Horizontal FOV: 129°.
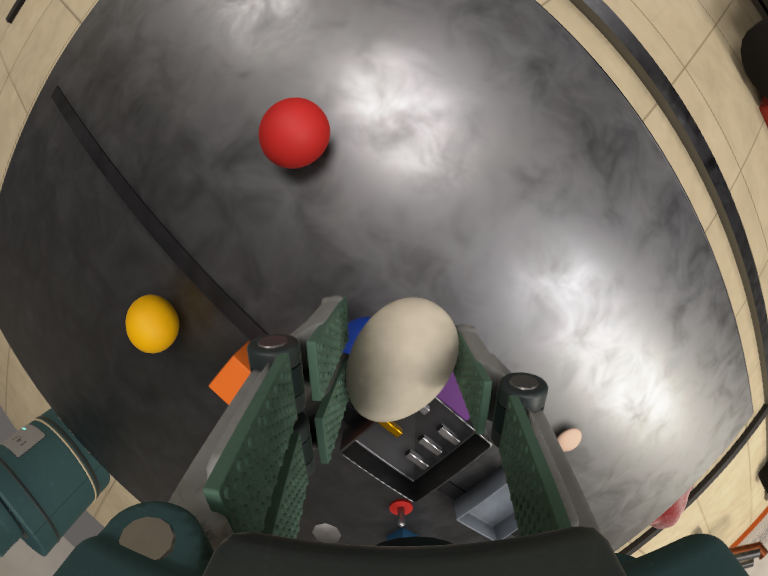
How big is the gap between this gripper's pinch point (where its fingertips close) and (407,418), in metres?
0.221

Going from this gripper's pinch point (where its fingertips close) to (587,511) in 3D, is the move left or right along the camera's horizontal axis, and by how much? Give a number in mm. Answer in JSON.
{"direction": "right", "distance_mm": 43}

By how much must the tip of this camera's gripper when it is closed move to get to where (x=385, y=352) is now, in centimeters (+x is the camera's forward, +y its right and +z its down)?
(-1.7, -0.8, -0.9)

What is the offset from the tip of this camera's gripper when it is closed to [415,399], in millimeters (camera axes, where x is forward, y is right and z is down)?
(-16, 6, 14)

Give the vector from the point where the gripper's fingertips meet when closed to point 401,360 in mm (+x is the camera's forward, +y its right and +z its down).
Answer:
(-21, -1, -7)

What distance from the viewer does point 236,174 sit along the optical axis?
12.43 inches

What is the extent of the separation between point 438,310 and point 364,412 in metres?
0.064

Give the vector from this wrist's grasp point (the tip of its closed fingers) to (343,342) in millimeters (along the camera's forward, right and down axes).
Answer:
(8, -30, -10)

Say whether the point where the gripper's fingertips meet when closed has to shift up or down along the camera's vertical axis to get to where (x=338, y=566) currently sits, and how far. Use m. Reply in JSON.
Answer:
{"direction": "up", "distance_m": 0.020}

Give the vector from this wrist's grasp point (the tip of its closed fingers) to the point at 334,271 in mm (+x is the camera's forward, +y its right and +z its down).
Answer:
(164, -58, -55)

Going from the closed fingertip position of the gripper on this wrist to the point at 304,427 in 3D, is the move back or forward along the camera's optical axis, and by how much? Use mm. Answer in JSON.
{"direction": "back", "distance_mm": 48}

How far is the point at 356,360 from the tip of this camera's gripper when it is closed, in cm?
2.3

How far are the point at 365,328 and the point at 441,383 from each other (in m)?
0.047

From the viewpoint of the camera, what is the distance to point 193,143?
0.308 m

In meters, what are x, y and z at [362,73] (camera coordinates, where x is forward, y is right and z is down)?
(0.291, -0.021, -0.213)

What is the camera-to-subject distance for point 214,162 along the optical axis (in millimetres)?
313

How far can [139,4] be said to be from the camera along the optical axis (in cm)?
26.0

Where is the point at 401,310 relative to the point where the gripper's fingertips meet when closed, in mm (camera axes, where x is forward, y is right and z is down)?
(-8, 0, -28)

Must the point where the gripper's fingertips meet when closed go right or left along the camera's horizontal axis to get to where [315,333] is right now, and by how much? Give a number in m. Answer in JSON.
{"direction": "left", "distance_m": 0.035}

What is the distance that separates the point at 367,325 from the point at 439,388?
4.9 cm
